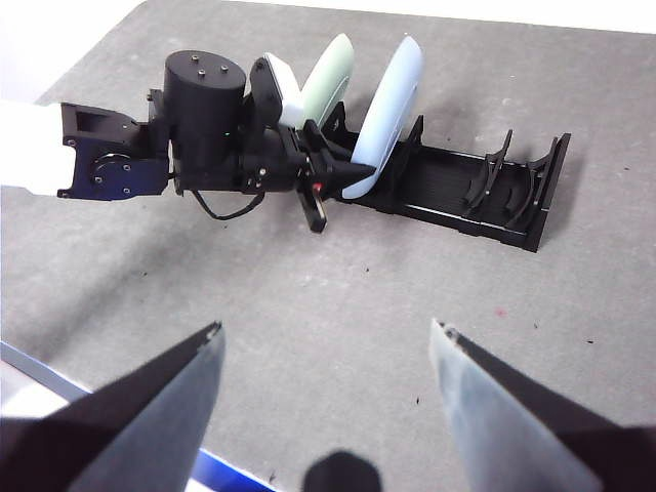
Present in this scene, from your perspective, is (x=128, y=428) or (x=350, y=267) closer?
(x=128, y=428)

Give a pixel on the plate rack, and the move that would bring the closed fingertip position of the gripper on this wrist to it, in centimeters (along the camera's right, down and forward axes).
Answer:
(482, 195), offset (17.6, -8.9, 43.7)

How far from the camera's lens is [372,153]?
18.78 inches

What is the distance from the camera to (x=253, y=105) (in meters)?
0.396

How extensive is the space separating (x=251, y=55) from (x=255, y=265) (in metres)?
0.453

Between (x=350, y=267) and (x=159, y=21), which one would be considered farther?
(x=159, y=21)

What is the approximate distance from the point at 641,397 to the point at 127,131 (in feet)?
1.716

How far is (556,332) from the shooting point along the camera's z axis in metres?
0.482

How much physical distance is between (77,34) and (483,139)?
2.709 feet

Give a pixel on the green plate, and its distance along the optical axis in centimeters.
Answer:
(328, 74), 53.0 centimeters

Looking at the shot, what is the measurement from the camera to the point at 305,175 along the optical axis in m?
0.450

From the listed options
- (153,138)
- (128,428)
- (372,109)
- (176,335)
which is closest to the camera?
(128,428)

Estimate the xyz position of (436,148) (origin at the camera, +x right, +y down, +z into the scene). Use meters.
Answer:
(0.135, -0.130, 0.623)

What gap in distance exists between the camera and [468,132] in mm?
655

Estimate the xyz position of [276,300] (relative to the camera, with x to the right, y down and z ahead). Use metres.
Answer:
(-0.073, 0.069, 0.560)

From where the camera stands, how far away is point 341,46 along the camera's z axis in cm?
53.5

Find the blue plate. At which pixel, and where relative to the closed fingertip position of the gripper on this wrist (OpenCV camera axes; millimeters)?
[388, 97], offset (52, -176, 339)

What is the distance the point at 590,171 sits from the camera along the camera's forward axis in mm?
583

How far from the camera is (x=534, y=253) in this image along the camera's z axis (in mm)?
536

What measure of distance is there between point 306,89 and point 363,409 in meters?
0.356
